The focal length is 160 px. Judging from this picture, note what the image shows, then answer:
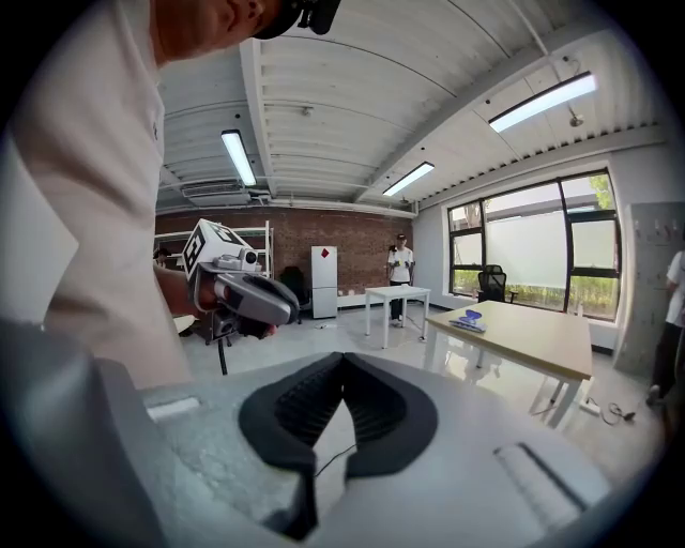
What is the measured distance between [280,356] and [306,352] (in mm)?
357

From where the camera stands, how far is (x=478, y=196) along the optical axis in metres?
2.79

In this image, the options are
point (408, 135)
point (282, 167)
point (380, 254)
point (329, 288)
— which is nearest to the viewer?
point (408, 135)

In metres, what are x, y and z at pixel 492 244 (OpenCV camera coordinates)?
(3.269, -0.621, 2.786)

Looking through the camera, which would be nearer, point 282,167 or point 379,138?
point 379,138

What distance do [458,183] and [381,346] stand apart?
3.84 metres

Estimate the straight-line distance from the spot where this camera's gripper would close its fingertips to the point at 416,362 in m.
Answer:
2.19

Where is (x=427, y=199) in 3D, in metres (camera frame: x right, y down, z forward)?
(2.328, -2.056, 4.014)

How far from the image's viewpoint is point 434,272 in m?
4.16

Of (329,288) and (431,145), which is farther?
(329,288)

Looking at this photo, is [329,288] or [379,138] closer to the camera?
[379,138]

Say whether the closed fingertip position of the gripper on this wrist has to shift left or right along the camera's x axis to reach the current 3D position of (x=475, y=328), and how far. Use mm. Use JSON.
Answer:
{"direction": "right", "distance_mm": 795}

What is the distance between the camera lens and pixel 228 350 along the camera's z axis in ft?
6.31

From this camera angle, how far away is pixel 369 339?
2479 millimetres

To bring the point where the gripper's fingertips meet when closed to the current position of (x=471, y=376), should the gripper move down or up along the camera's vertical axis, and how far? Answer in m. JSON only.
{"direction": "down", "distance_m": 1.099}

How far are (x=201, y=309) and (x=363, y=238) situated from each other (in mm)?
4355

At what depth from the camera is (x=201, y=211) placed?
3057 mm

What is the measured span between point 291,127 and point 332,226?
100.40 inches

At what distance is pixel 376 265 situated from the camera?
451.1cm

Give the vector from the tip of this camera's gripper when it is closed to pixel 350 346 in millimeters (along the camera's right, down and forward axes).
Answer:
(94, 1053, 2184)

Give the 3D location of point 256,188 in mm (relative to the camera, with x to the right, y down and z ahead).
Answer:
(-1966, -1865, 3086)

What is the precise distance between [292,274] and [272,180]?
206.5 centimetres

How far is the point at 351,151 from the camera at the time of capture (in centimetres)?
223.7

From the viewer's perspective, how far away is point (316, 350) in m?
2.16

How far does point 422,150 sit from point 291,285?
12.079 feet

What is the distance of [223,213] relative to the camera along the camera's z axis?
323.4 cm

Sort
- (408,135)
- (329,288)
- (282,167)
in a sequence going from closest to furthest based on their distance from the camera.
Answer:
(408,135) → (282,167) → (329,288)
